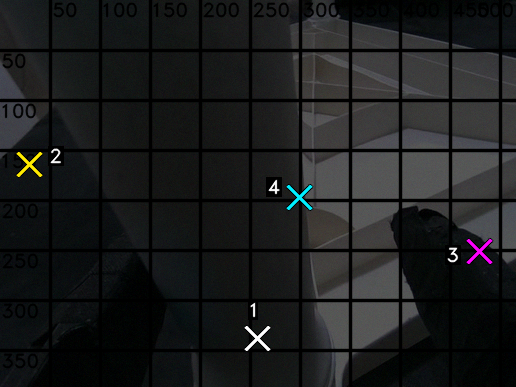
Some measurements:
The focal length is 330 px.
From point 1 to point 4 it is 0.036 meters.
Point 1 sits 0.077 meters from the camera.
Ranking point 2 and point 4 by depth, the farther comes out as point 2.
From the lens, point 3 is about 0.071 meters away.
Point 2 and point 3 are 0.460 meters apart.
